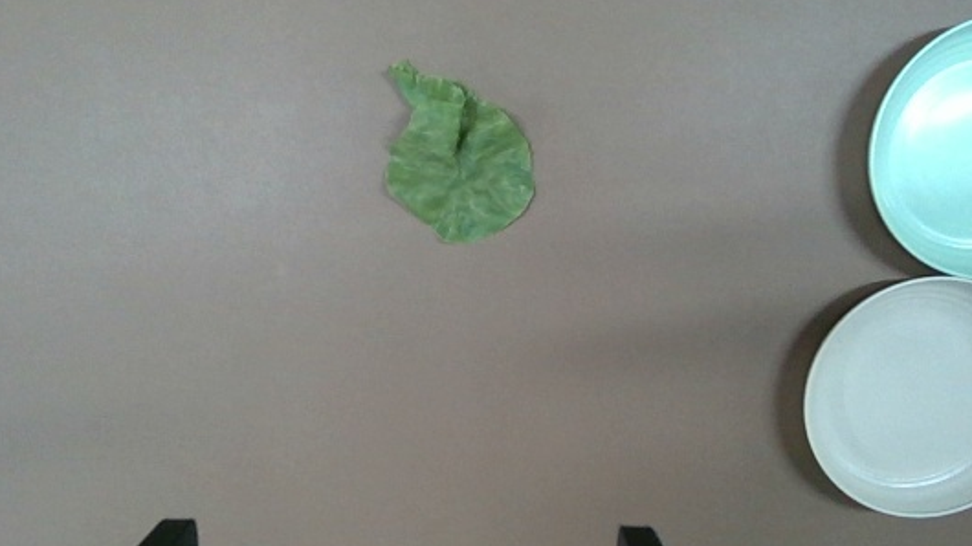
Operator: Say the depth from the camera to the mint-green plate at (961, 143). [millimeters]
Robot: 543 millimeters
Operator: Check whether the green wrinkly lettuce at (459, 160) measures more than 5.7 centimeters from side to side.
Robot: yes
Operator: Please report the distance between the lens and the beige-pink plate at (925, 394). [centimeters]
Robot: 57.3 centimeters
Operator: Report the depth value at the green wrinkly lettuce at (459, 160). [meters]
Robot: 0.549 meters
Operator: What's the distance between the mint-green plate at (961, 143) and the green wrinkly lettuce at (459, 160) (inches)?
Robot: 15.3 inches
